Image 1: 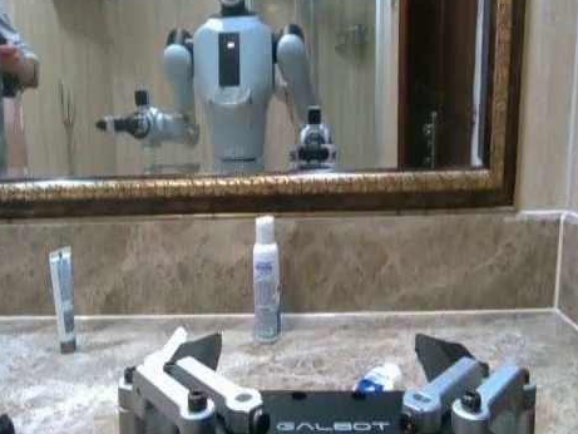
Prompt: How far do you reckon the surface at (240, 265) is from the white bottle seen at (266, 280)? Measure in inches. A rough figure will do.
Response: approx. 4 inches

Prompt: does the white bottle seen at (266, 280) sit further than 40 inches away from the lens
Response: no

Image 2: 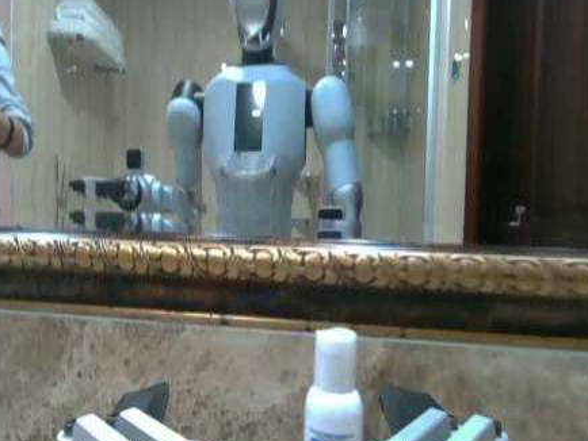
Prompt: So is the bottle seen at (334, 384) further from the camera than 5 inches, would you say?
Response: yes

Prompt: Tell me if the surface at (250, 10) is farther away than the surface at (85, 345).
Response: yes

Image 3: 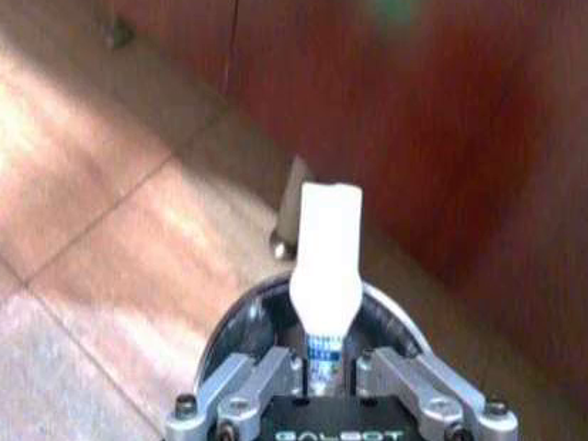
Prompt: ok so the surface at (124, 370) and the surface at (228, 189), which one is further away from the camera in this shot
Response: the surface at (228, 189)

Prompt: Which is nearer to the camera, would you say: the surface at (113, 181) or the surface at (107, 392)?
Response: the surface at (107, 392)

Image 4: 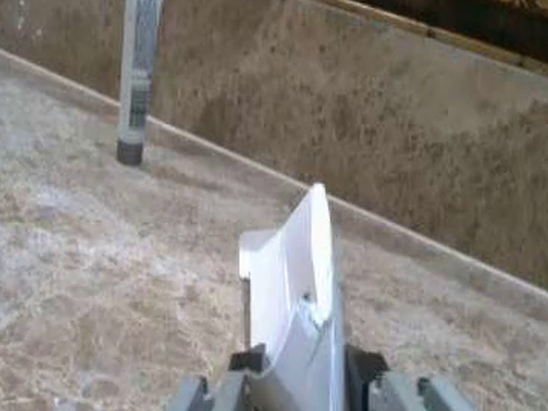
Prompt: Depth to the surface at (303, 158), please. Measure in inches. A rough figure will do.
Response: approx. 18 inches

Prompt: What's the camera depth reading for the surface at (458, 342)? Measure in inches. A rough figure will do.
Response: approx. 12 inches

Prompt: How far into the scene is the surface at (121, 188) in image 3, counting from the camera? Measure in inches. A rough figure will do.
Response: approx. 31 inches

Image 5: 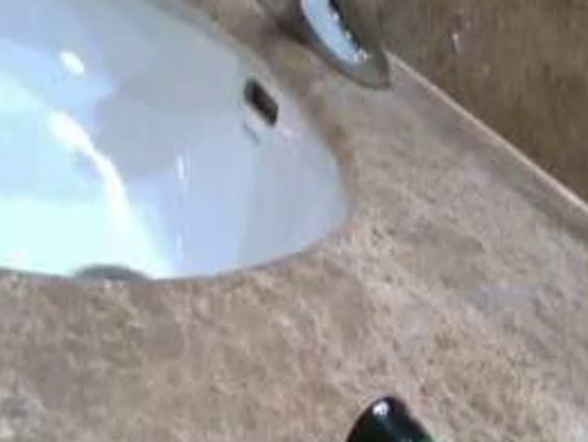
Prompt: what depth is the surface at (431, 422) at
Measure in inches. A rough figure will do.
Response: approx. 10 inches

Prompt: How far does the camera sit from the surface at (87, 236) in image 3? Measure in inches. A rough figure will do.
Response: approx. 28 inches

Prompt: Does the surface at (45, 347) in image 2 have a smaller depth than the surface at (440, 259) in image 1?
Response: yes

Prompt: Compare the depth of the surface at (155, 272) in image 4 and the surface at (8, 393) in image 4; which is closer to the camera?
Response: the surface at (8, 393) in image 4

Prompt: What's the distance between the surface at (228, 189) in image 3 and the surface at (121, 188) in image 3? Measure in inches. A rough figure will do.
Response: approx. 7 inches

